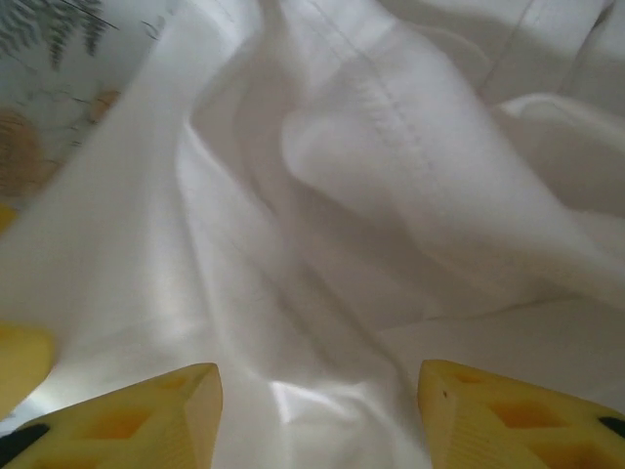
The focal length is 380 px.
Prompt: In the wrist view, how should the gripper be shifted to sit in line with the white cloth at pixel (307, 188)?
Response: 0.4 cm to the left, then 2.9 cm up

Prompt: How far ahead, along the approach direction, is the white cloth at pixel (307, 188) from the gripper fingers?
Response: 6.2 cm

